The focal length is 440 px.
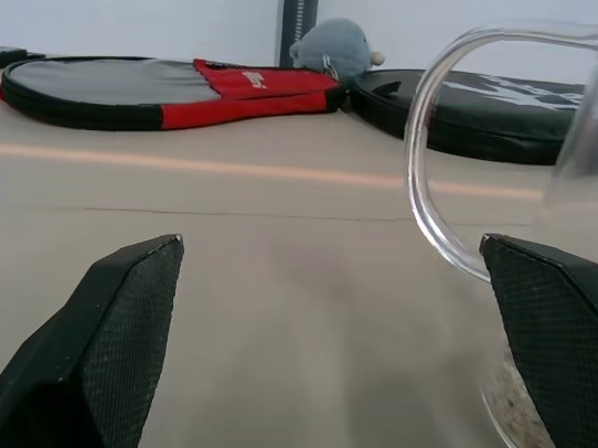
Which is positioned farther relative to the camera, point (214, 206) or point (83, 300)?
point (214, 206)

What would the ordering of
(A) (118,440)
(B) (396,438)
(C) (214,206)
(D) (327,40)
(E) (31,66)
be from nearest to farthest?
(A) (118,440)
(B) (396,438)
(C) (214,206)
(E) (31,66)
(D) (327,40)

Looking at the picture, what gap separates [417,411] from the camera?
0.111 metres

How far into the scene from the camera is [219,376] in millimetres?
112

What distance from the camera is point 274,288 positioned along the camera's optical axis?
0.491 feet

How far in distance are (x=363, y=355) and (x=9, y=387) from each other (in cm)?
9.2

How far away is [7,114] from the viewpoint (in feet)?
0.985

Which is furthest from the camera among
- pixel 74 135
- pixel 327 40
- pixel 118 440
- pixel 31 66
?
pixel 327 40

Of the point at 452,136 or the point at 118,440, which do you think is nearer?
the point at 118,440

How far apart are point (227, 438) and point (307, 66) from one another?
16.00 inches

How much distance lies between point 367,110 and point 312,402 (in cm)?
28.7

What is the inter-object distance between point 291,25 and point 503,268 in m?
0.688

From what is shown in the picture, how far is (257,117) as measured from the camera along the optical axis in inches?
13.66

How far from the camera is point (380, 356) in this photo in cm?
12.6

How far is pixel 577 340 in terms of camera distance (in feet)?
0.222

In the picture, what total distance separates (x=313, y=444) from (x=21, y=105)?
0.289 m

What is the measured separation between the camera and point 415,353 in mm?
129

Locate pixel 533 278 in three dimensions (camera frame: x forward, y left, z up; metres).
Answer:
(0.082, -0.044, -0.010)

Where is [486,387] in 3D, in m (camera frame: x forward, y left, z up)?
(0.119, -0.051, -0.045)

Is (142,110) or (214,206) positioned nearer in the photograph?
(214,206)

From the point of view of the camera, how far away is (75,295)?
0.068m

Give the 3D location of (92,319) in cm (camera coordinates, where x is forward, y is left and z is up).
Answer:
(6.3, 3.0, -1.4)
